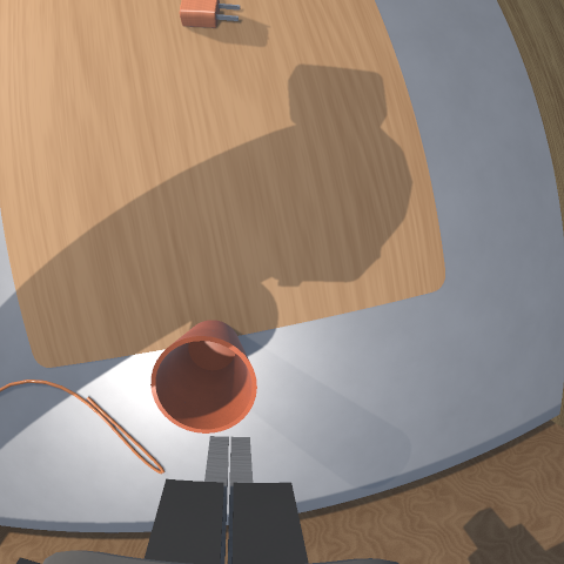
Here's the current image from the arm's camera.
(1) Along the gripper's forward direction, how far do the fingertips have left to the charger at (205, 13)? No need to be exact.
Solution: 15 cm
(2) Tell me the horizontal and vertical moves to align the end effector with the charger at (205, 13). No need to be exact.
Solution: Left 2 cm / up 27 cm
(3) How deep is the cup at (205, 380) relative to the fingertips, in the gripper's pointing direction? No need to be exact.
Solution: 15 cm
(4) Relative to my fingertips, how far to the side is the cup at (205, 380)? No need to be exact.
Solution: Left 2 cm
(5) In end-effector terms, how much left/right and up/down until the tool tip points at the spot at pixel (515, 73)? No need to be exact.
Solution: Right 30 cm / up 27 cm
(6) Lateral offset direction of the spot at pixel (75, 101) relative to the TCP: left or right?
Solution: Left
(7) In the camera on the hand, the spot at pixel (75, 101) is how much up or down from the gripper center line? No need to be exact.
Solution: Up 21 cm
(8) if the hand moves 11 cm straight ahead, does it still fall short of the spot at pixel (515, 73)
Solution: Yes
